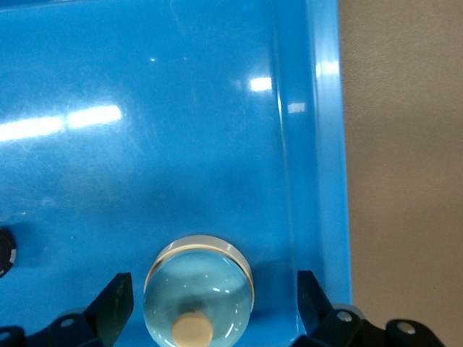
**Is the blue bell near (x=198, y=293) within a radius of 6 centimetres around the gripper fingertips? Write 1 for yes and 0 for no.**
1

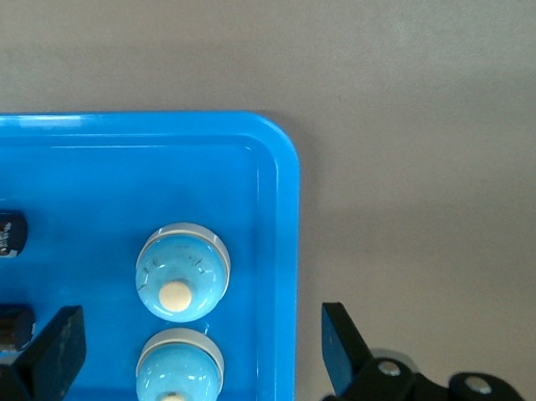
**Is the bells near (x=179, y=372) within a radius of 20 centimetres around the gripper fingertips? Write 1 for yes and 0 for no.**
1

